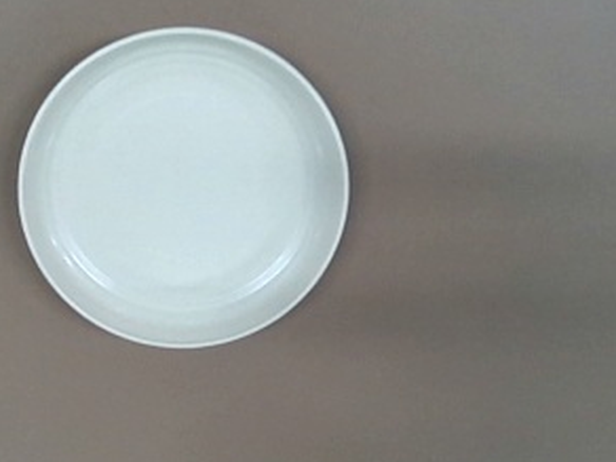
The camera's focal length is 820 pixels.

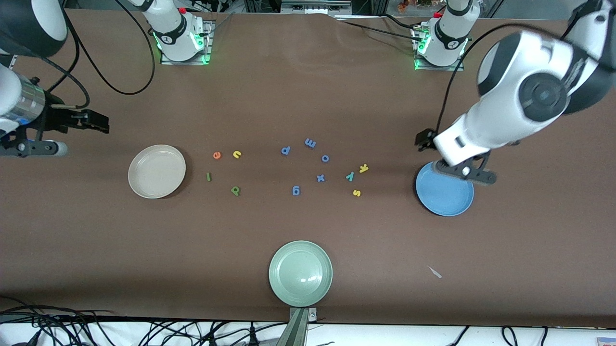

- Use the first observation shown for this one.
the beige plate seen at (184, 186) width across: 20 cm.
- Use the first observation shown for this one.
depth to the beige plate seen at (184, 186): 51 cm.
